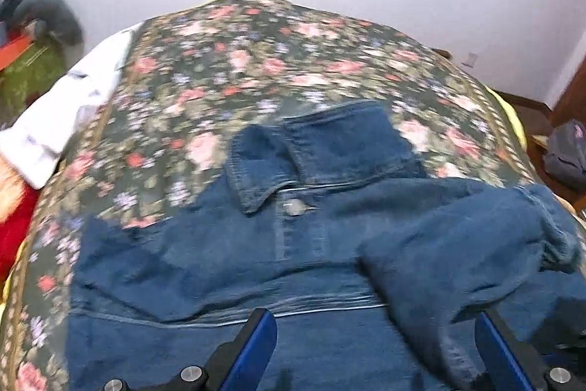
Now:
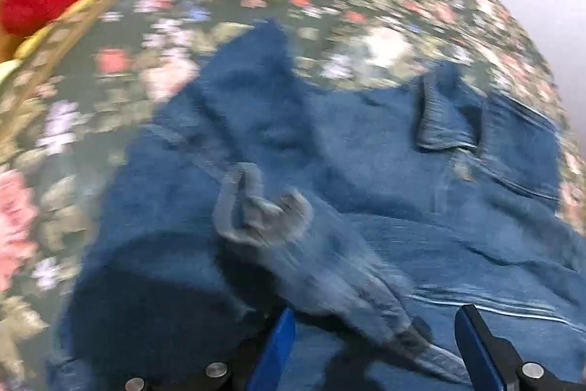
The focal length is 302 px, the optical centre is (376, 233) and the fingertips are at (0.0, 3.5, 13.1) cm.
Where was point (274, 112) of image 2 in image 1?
[121, 263]
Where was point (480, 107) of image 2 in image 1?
[285, 142]
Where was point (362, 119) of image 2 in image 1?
[194, 225]
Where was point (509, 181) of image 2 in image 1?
[343, 183]
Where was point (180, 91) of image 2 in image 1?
[72, 283]
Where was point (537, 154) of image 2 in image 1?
[363, 139]
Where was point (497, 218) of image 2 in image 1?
[354, 222]
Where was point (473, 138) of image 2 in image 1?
[291, 171]
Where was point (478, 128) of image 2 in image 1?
[292, 160]
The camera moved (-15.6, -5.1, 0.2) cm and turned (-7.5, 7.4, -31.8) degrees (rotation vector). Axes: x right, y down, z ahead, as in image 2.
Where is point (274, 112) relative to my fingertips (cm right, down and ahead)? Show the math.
Same point in image 1: (121, 263)
Lens distortion: too large to triangulate
Estimated depth ≈ 14.8 cm
Right of the camera ≈ -5.5 cm
Down from the camera ≈ -6.6 cm
Offset = (right, down, depth) - fingertips = (-5.5, -6.6, 14.8) - (0.0, 3.5, 13.1) = (-5.5, -10.1, 1.7) cm
Would the fingertips close on that exact spot? no
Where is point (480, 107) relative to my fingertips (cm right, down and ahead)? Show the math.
Same point in image 1: (285, 142)
Lens distortion: too large to triangulate
Estimated depth ≈ 26.3 cm
Right of the camera ≈ 10.1 cm
Down from the camera ≈ -12.3 cm
Offset = (right, down, depth) - fingertips = (10.1, -12.3, 26.3) - (0.0, 3.5, 13.1) = (10.1, -15.8, 13.2) cm
Would the fingertips close on that exact spot? no
